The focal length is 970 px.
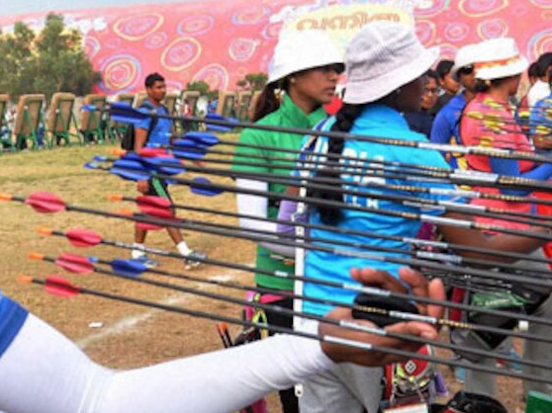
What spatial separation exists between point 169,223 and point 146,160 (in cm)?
11

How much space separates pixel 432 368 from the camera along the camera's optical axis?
2077 millimetres

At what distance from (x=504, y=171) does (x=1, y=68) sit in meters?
14.9

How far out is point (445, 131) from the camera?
13.0ft

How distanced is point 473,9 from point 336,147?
16370mm

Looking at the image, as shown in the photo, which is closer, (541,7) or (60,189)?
(60,189)

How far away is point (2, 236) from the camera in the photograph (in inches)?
317

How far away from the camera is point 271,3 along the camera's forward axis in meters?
19.9

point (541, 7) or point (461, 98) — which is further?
point (541, 7)

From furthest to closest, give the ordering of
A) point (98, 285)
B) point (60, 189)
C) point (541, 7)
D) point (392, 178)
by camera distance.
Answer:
point (541, 7)
point (60, 189)
point (98, 285)
point (392, 178)

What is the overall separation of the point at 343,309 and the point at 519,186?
0.28 metres

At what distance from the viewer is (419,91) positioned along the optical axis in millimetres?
2114

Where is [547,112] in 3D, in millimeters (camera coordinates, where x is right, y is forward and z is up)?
(1268, 4539, 440)

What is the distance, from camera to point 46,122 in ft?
54.0

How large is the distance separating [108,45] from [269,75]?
16.6 metres

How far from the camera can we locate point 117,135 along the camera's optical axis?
16.2 m

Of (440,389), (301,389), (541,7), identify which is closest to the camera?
(301,389)

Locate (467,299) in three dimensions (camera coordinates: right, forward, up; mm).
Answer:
(559, 2816, -273)

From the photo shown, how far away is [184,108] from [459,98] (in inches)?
558

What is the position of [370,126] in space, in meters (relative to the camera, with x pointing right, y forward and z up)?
(0.20, 2.01, 0.16)

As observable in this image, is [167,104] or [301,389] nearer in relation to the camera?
[301,389]

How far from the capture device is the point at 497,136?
4919 mm

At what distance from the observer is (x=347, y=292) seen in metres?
2.00
